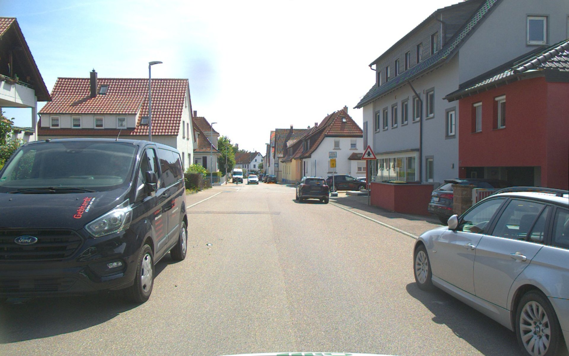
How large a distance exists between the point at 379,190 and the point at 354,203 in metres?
3.99

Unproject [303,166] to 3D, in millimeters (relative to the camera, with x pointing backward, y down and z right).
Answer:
(-66523, -1099, 1923)

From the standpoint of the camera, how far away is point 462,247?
5483mm

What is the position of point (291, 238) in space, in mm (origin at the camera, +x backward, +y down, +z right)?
(-11838, 1504, 58)

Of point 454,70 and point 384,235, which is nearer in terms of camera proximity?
point 384,235

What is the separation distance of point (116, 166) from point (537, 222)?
7.29 m

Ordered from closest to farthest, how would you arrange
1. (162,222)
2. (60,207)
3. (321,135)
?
(60,207), (162,222), (321,135)

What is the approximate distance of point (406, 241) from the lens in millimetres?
12126

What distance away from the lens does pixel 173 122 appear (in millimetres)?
39895

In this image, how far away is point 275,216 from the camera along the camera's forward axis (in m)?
18.7

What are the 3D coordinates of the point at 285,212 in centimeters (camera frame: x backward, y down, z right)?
(-2033, 153, -15)

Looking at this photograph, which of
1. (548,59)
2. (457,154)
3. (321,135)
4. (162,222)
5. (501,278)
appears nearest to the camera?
(501,278)

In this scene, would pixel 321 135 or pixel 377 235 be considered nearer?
pixel 377 235

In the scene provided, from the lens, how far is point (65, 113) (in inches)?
1527

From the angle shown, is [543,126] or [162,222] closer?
[162,222]

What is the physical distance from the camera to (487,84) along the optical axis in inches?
684

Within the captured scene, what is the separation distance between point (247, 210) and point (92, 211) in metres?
16.1

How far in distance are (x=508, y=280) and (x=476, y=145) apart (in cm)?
1627

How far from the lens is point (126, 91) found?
140 ft

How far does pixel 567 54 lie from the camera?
1663 cm

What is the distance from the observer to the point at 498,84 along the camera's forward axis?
17.1 m

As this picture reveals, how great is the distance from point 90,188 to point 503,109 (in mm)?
16836

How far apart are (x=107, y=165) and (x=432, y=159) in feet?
61.8
